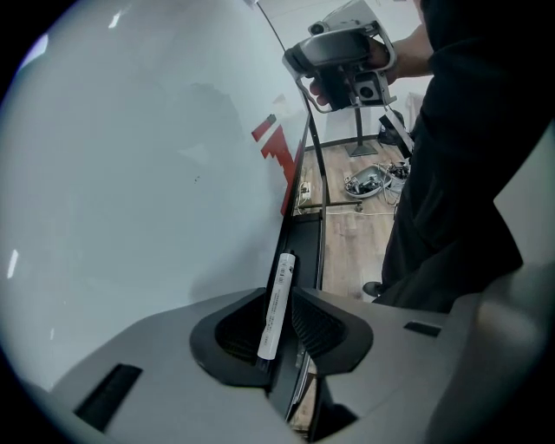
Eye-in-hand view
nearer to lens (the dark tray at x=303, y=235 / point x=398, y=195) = the dark tray at x=303, y=235
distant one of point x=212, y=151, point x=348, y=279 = point x=348, y=279
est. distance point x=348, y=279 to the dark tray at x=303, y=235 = 0.79 m
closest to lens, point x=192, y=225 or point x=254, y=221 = point x=192, y=225
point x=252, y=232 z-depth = 0.11 m
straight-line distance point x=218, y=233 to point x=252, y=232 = 0.03 m
